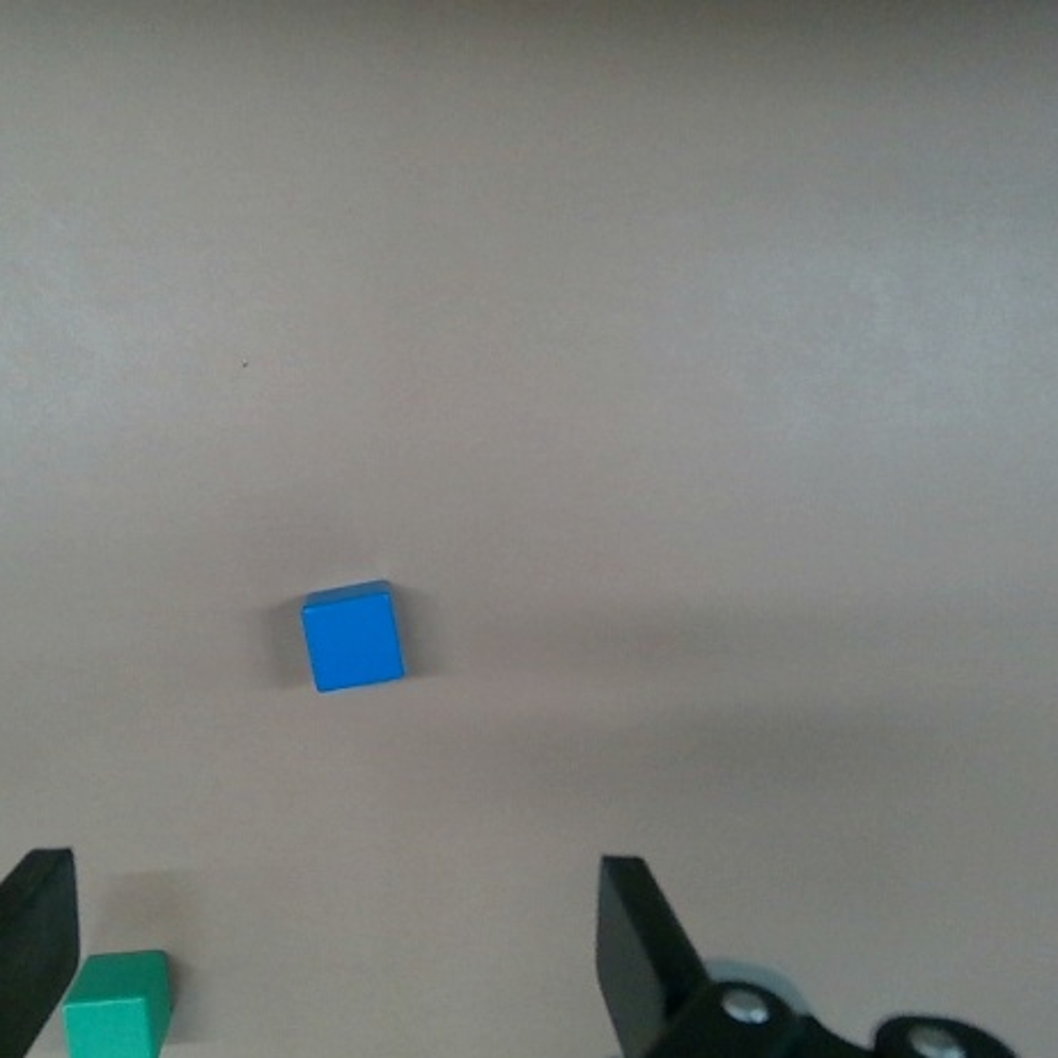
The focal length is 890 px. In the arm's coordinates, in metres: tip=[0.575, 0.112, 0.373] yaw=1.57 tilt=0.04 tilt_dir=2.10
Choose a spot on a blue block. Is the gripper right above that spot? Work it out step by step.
Blue block: pixel (349, 625)
Going straight down, the gripper lands at: (358, 606)
Gap right in the picture ~ -0.005 m
Gap up in the picture ~ -0.010 m
Picture right, in the arm's axes = (cos(yaw), sin(yaw)) = (cos(1.57), sin(1.57)) = (0.001, 1.000)
Picture up, in the arm's axes = (-sin(yaw), cos(yaw)) = (-1.000, 0.001)
Move = gap right * picture right + gap up * picture up = -0.005 * (0.001, 1.000) + (-0.010) * (-1.000, 0.001) = (0.010, -0.005) m
Goal = tip + move = (0.575, 0.112) + (0.010, -0.005) = (0.585, 0.107) m
Distance to move = sqrt(0.010**2 + (-0.005)**2) = 0.011 m
Lined up (within 0.02 m)? 0.011 < 0.02, so yes
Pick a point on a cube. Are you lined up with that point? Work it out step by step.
Cube: pixel (115, 1008)
Going straight down, the gripper lands at: (358, 606)
Gap right in the picture ~ -0.147 m
Gap up in the picture ~ -0.237 m
Picture right, in the arm's axes = (cos(yaw), sin(yaw)) = (cos(1.57), sin(1.57)) = (0.001, 1.000)
Picture up, in the arm's axes = (-sin(yaw), cos(yaw)) = (-1.000, 0.001)
Move = gap right * picture right + gap up * picture up = -0.147 * (0.001, 1.000) + (-0.237) * (-1.000, 0.001) = (0.237, -0.147) m
Goal = tip + move = (0.575, 0.112) + (0.237, -0.147) = (0.812, -0.035) m
Distance to move = sqrt(0.237**2 + (-0.147)**2) = 0.279 m
Lined up (within 0.02 m)? 0.279 >= 0.02, so no
